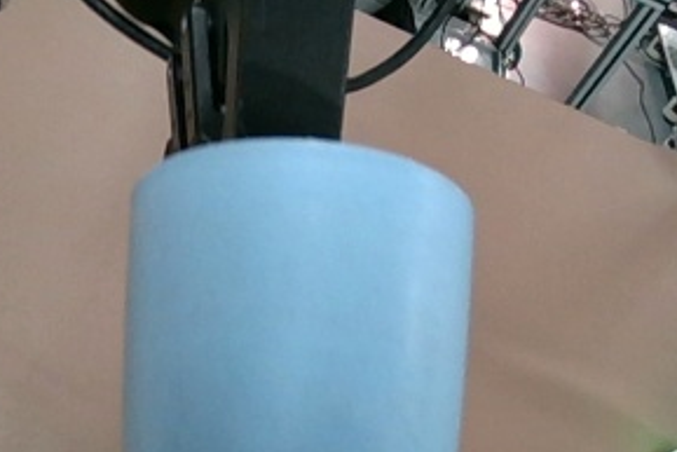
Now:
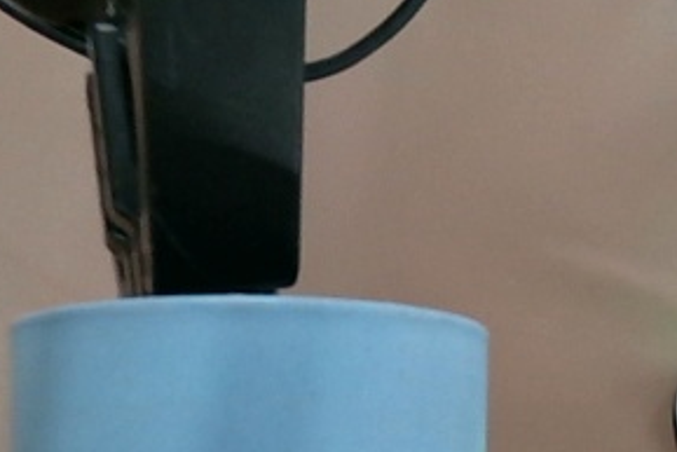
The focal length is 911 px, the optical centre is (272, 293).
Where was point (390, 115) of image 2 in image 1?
hidden
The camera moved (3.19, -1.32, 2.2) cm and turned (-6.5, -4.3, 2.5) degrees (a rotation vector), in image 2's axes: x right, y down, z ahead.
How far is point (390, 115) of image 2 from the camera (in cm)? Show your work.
Match in image 1: hidden, so can't triangulate
Estimated depth ≈ 90.2 cm
